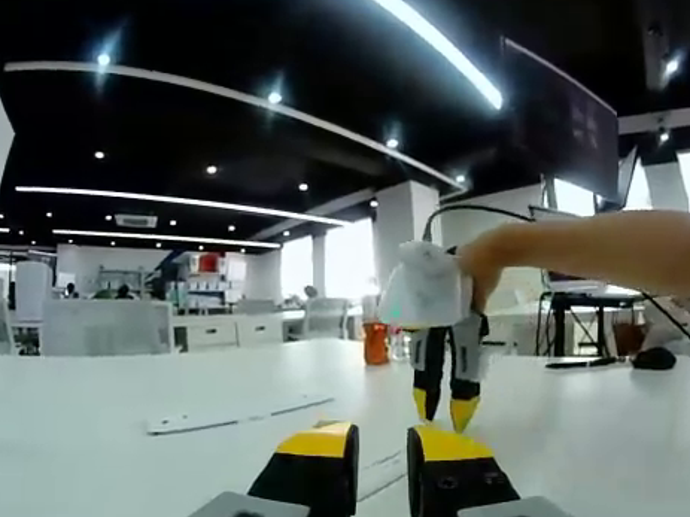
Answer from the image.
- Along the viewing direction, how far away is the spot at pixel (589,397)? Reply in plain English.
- The spot at pixel (589,397) has a depth from the camera of 0.31 metres.
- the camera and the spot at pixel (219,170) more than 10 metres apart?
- no
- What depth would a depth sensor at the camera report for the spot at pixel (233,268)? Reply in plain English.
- The z-distance from the camera to the spot at pixel (233,268) is 5.73 metres.
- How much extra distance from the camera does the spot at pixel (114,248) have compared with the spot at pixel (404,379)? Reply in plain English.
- The camera's distance to the spot at pixel (114,248) is greater than its distance to the spot at pixel (404,379) by 4.93 metres.
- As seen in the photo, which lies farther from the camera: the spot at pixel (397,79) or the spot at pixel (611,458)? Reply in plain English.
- Measured from the camera, the farther of the spot at pixel (397,79) and the spot at pixel (611,458) is the spot at pixel (397,79).
